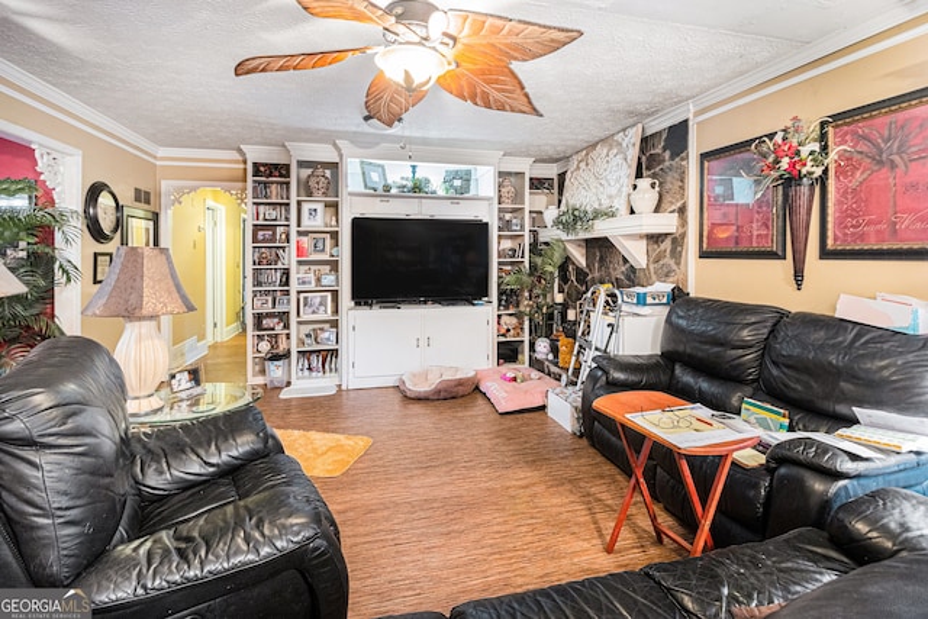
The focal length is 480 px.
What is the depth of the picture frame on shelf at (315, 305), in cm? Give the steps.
Endpoints: (298, 305), (332, 305)
True span ~ 37.1 cm
Apparent span = 332 - 298 = 34 px
Depth = focal length * true span / apparent span = 480 * 37.1 / 34 = 523.8 cm
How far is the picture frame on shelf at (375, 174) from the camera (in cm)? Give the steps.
Endpoints: (373, 161), (373, 191)
True span ~ 32.8 cm
Apparent span = 191 - 161 = 30 px
Depth = focal length * true span / apparent span = 480 * 32.8 / 30 = 524.8 cm
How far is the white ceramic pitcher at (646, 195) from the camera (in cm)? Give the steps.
Endpoints: (644, 177), (644, 214)
True span ~ 31.1 cm
Apparent span = 214 - 177 = 37 px
Depth = focal length * true span / apparent span = 480 * 31.1 / 37 = 403.5 cm
